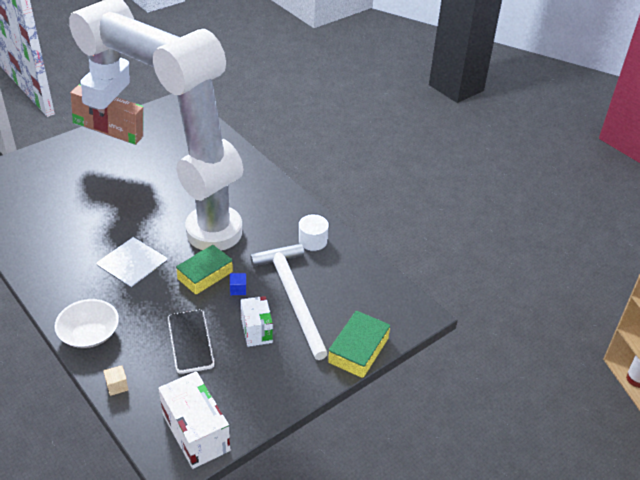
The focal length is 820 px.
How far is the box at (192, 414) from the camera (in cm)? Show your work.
Actual span: about 14.4 cm
Endpoints: (174, 381), (215, 456)
Apparent span = sqrt((215 - 174)^2 + (456 - 381)^2) = 85 px
Distance = focal length * actual span / apparent span = 820 * 14.4 / 85 = 138.9 cm
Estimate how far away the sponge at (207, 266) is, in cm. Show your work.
Actual span: about 10.5 cm
Endpoints: (182, 282), (226, 255)
Apparent span = sqrt((226 - 182)^2 + (282 - 255)^2) = 52 px
Distance = focal length * actual span / apparent span = 820 * 10.5 / 52 = 165.6 cm
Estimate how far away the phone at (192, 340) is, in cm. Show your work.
Actual span: about 6.9 cm
Endpoints: (172, 344), (208, 338)
Apparent span = sqrt((208 - 172)^2 + (344 - 338)^2) = 36 px
Distance = focal length * actual span / apparent span = 820 * 6.9 / 36 = 157.2 cm
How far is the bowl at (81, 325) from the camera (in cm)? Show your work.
Actual span: about 11.3 cm
Endpoints: (59, 337), (114, 309)
Apparent span = sqrt((114 - 59)^2 + (337 - 309)^2) = 62 px
Distance = focal length * actual span / apparent span = 820 * 11.3 / 62 = 149.5 cm
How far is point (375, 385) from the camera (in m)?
2.61
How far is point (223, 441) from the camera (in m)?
1.36
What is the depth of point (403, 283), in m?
1.69
